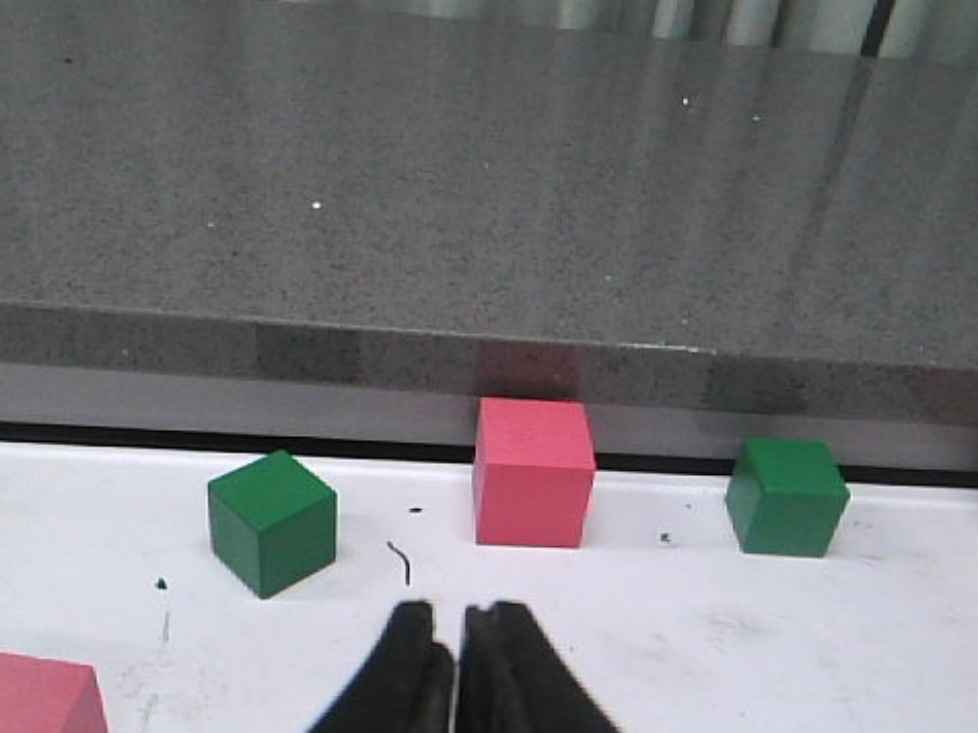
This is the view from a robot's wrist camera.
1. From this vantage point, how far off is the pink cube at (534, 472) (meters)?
0.536 m
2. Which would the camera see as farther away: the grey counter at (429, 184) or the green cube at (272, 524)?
the grey counter
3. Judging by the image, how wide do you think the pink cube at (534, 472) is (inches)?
2.5 in
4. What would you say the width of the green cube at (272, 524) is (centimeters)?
7.2 cm
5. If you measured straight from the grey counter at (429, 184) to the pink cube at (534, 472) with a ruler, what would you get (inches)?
11.1 in
